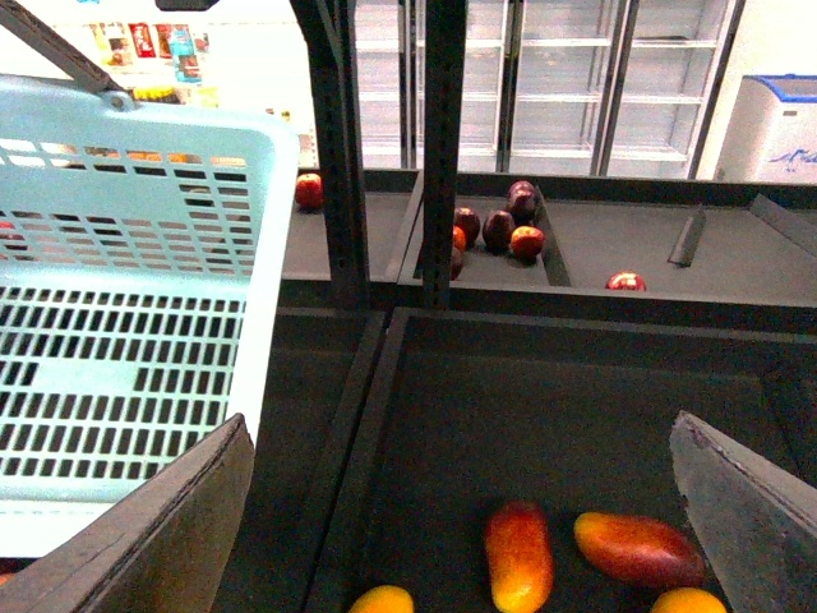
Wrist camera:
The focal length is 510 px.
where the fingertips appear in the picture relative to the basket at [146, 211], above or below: below
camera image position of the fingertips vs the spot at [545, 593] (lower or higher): higher
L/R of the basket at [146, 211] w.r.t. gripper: left
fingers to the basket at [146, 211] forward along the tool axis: 31.6 centimeters
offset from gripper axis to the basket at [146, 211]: 22.0 centimeters to the left and 6.3 centimeters down
